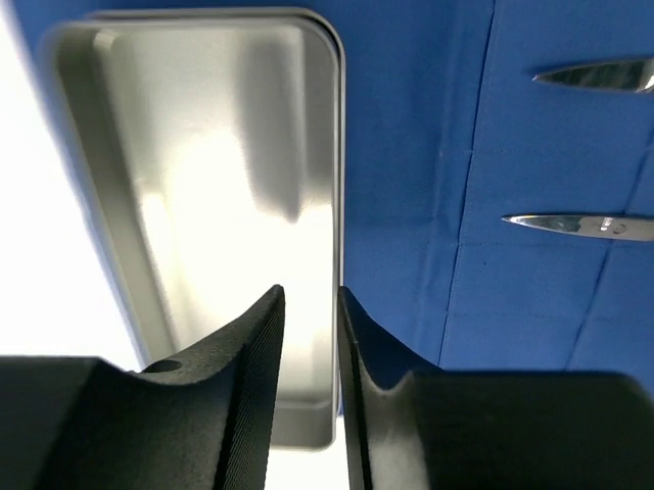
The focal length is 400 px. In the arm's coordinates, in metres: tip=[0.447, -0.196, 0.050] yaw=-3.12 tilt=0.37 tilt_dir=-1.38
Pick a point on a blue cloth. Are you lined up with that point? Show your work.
Blue cloth: at (460, 143)
Where the gripper would land: (318, 248)
Error right in the picture ≈ 0.055 m
Error up in the picture ≈ 0.049 m
Picture right, in the arm's axes = (cos(yaw), sin(yaw)) = (cos(-3.12), sin(-3.12)) = (-1.000, -0.022)
Picture up, in the arm's axes = (-sin(yaw), cos(yaw)) = (0.022, -1.000)
Move = error right · picture right + error up · picture up = 0.055 · (-1.000, -0.022) + 0.049 · (0.022, -1.000) = (-0.054, -0.050) m
New position = tip + move = (0.447, -0.196) + (-0.054, -0.050) = (0.393, -0.246) m
Length of the move = √((-0.054)² + (-0.050)²) = 0.074 m
Lined up (within 0.02 m)? 0.074 ≥ 0.02, so no
